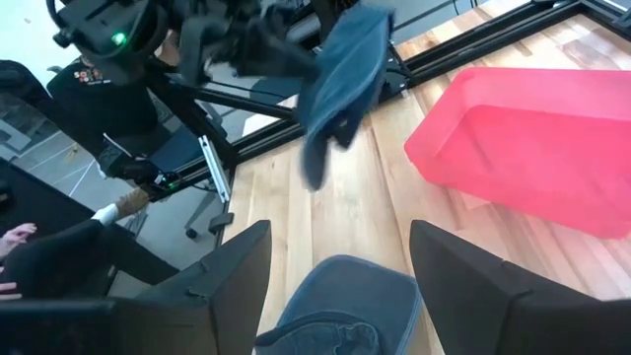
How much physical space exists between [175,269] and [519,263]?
1.88 m

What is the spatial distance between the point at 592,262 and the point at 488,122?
24.3cm

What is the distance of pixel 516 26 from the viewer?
0.58 m

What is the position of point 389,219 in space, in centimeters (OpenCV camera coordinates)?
(11.4, 5.7, 47.2)

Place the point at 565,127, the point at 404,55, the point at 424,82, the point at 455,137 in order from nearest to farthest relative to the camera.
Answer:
the point at 565,127
the point at 455,137
the point at 424,82
the point at 404,55

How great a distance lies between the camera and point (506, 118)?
1.579 feet

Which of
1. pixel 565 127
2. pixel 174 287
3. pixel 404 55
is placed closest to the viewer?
pixel 174 287

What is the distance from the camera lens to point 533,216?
37.6cm

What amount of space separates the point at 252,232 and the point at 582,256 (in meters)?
0.39

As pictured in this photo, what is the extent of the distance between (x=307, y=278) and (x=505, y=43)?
1.785ft

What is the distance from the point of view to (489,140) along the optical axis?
0.47 meters

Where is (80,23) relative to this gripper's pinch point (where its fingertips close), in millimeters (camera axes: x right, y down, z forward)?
(-212, -155, 165)

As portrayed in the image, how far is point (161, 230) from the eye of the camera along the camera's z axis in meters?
2.38

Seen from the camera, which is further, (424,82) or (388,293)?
(424,82)

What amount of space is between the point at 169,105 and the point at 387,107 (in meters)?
0.44

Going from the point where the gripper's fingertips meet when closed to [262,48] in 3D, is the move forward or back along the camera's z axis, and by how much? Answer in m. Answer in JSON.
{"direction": "forward", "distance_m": 0.207}

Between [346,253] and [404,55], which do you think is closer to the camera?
[346,253]

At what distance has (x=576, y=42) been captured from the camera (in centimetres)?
50.6

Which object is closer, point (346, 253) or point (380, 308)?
point (380, 308)

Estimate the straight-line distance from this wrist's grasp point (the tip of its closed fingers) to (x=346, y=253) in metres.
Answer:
0.37

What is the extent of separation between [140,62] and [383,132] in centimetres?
41.3

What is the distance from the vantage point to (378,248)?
0.45 metres

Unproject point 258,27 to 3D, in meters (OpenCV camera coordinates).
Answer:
(-0.052, -0.147, 0.306)

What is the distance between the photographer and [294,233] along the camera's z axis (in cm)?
54.6

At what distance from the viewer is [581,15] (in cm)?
53.6

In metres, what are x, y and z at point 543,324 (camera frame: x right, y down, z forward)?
(0.039, 0.024, 0.053)

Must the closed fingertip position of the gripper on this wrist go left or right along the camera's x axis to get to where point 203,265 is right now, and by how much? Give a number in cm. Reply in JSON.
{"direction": "left", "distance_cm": 3.5}
